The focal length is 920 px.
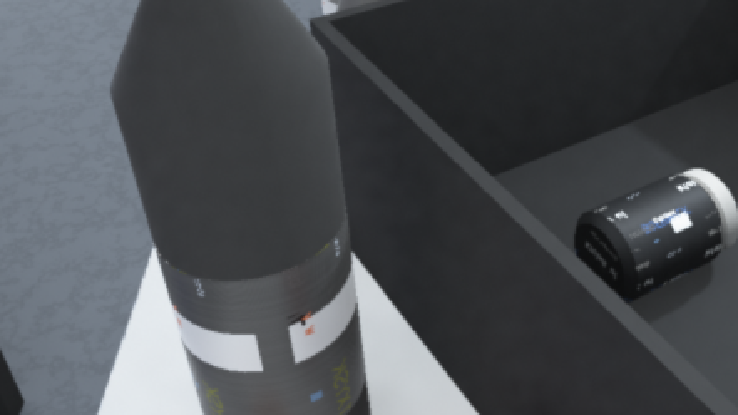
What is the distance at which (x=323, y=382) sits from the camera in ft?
1.529

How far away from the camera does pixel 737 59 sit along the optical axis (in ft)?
2.497

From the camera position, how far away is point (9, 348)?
1.772 metres

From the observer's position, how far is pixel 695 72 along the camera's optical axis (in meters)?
0.744

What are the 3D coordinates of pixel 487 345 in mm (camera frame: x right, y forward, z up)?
(63, 483, -72)

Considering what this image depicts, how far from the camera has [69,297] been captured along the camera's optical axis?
1863 millimetres

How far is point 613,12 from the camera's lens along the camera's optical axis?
662 millimetres

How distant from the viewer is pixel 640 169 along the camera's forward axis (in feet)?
2.264

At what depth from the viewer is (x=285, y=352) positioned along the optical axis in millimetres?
442

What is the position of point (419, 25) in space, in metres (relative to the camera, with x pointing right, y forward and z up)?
(0.033, 0.590, 0.117)

